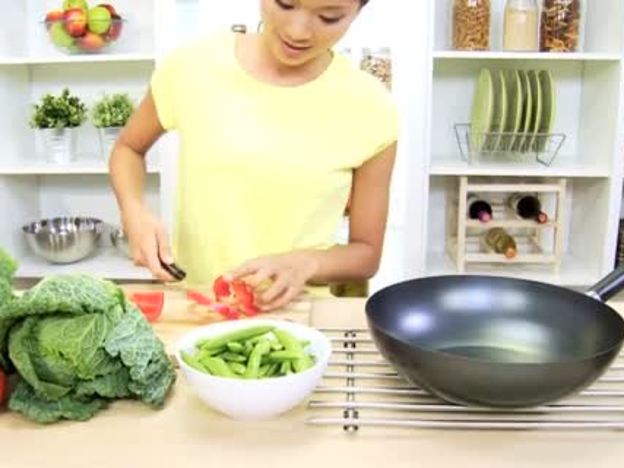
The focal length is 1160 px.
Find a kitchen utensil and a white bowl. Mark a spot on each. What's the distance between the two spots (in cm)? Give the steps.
Kitchen utensil: at (503, 332), depth ~ 161.5 cm
White bowl: at (256, 388), depth ~ 144.9 cm
Difference across the image ~ 34.6 cm
Depth difference = 161.5 - 144.9 = 16.6 cm
Distance = sqrt(difference across the image**2 + depth difference**2) = sqrt(34.6**2 + 16.6**2) = 38.4 cm
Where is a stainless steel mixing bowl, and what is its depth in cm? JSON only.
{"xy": [63, 237], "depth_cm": 310.3}
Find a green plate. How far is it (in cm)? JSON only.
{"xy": [481, 110], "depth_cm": 297.7}
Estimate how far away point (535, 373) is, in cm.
140.3
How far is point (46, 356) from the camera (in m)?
1.457
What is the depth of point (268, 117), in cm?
198.4
